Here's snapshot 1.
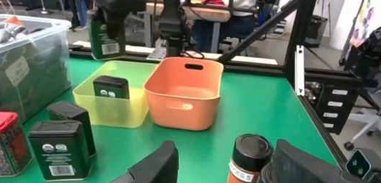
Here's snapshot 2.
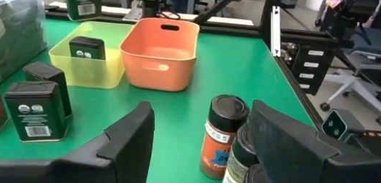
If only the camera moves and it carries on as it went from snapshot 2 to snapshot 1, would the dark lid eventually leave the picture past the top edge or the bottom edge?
The bottom edge
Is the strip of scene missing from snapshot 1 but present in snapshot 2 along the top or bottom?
Bottom
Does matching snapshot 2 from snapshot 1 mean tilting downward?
Yes
